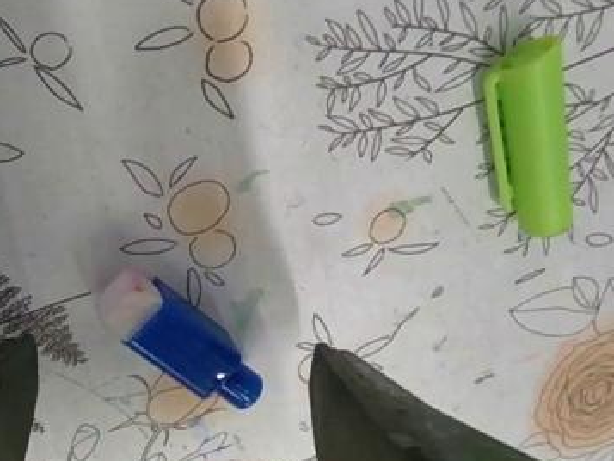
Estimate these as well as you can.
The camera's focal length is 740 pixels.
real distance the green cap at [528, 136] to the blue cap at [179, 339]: 8cm
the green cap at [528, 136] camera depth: 16cm
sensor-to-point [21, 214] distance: 13cm
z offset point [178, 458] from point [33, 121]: 4cm
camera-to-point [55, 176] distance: 13cm
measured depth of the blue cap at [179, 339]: 15cm
